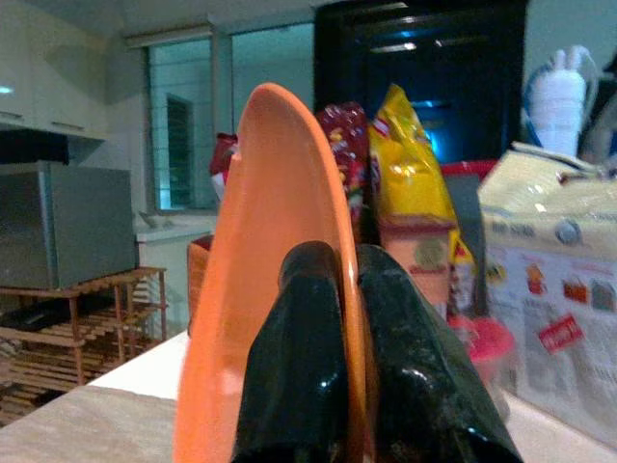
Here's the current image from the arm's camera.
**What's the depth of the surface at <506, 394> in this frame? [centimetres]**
Close to 34.3 cm.

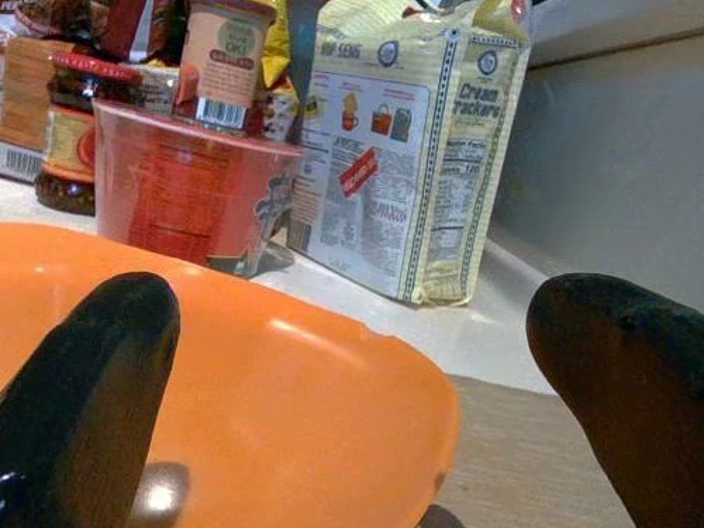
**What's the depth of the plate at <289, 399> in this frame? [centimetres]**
Close to 20.0 cm.

